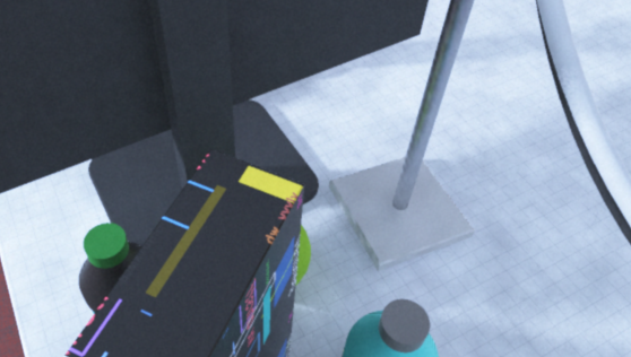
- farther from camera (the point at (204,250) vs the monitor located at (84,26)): monitor located at (84,26)
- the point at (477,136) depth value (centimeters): 71.5
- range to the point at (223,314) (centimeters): 25.5
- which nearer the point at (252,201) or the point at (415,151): point at (252,201)
